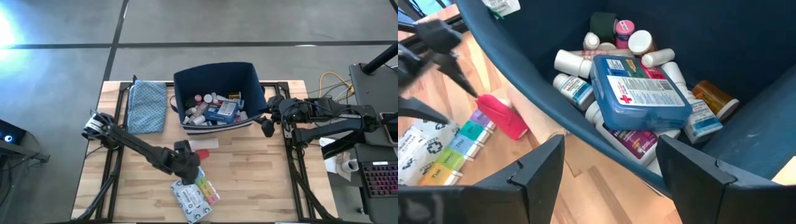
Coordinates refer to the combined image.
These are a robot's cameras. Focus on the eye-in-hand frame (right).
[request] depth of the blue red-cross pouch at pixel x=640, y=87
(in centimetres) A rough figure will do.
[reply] 32
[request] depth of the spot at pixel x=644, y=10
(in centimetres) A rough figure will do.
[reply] 39
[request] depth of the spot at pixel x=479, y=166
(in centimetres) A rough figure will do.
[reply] 39
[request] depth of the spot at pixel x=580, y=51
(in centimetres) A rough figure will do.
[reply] 43
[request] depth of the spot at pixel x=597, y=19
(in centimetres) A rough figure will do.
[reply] 42
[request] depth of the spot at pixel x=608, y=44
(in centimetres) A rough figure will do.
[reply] 43
